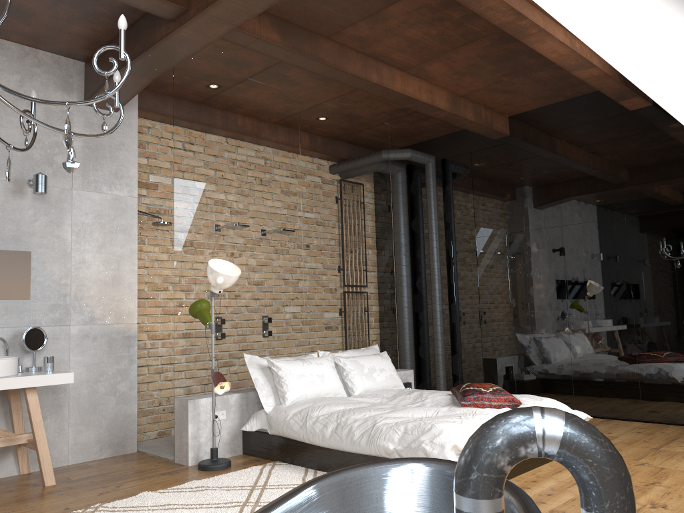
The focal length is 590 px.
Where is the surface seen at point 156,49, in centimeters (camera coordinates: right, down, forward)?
(-134, -150, 429)

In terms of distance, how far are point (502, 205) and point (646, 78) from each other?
19.7 ft

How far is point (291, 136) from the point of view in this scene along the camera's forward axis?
590 centimetres

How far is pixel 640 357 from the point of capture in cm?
577

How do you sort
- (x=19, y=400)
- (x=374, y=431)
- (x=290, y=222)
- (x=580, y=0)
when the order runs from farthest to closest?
(x=290, y=222) → (x=19, y=400) → (x=374, y=431) → (x=580, y=0)

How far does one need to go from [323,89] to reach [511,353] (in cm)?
357

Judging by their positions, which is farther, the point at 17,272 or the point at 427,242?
the point at 427,242

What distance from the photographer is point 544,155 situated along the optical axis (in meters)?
6.57

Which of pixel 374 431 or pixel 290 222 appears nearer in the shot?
pixel 374 431

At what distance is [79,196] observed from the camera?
4974mm

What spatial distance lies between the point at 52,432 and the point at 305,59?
3.55 metres

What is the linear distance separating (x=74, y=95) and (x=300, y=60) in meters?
1.98

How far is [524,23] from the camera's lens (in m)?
4.08

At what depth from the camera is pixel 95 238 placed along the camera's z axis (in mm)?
5035

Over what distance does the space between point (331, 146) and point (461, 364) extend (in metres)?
3.06

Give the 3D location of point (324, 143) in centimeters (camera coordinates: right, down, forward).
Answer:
(-19, -119, 622)

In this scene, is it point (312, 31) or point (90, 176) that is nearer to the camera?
point (312, 31)

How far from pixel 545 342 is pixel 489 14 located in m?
3.78

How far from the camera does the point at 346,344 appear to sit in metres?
6.16

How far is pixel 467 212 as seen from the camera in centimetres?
724

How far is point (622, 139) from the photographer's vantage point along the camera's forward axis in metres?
6.00

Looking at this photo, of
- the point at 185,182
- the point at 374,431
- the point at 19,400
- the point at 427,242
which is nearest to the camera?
the point at 374,431

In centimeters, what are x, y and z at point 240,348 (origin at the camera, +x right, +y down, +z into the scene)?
(-89, 81, 522)
